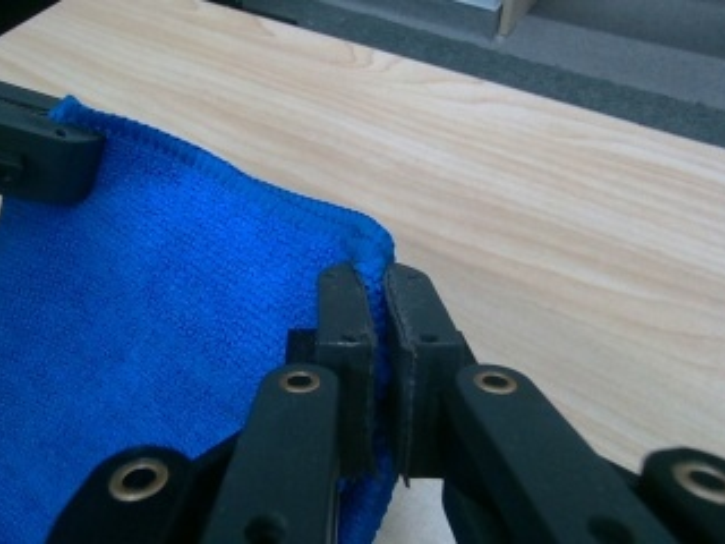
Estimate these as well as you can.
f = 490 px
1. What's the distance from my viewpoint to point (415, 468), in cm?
7.7 cm, roughly.
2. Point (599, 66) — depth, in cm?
125.4 cm or so.
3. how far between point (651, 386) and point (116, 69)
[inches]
Approximately 14.7 in.
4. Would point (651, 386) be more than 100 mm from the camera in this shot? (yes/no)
Yes
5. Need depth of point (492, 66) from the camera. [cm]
Roughly 128.6 cm.
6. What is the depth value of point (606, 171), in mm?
The depth is 257 mm.
